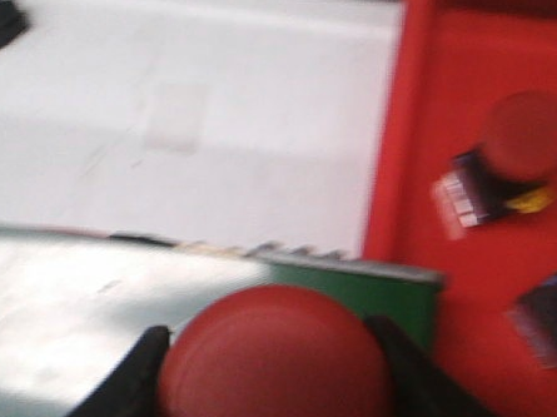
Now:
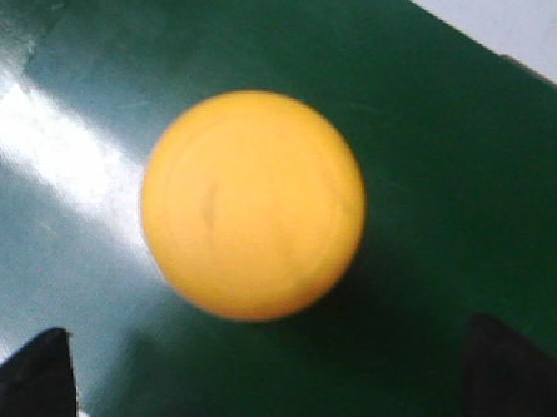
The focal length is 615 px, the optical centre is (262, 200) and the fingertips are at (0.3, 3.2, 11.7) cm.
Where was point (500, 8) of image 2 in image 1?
[218, 175]
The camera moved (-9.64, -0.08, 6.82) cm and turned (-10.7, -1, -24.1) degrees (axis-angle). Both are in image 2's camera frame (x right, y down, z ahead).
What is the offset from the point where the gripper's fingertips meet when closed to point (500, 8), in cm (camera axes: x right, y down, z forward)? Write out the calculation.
In image 1: (218, 175)
Lens distortion: small
Without the rotation = (218, 175) rotated by (10.7, 1, 24.1) degrees = (266, 47)
Disparity in x = 266 - 500 = -234 px
Pixels from centre = 266 - 262 = 4 px
Depth = (focal length · move right - pixels from centre · move ahead) / disparity = (615 · (-9.64) - 4 · 6.82) / (-234) = (-5928.6 - 27.28) / (-234) = -5955.88 / (-234) = 25.5 cm
Right of the camera ≈ 9.7 cm
Down from the camera ≈ -7.9 cm
Offset = (right, down, depth) - fingertips = (9.7, -7.9, 25.5) - (0.3, 3.2, 11.7) = (9.4, -11.1, 13.8) cm
Between the fingers? no
